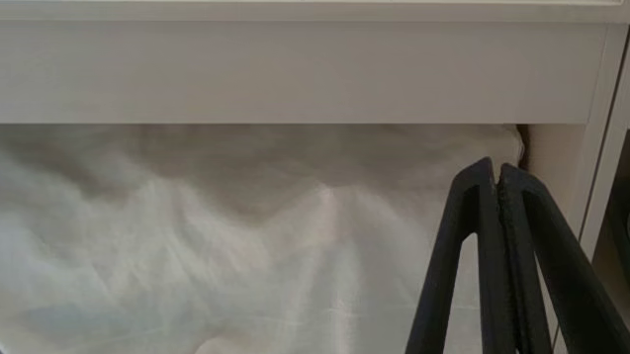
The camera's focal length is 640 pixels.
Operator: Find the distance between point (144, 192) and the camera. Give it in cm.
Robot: 75.8 centimetres
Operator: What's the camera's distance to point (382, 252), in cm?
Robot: 71.9 centimetres
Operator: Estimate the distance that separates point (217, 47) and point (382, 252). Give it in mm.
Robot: 332 millimetres
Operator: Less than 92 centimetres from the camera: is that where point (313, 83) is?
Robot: yes
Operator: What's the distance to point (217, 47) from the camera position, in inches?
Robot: 18.6 inches
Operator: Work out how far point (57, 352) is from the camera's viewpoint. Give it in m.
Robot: 0.817 metres
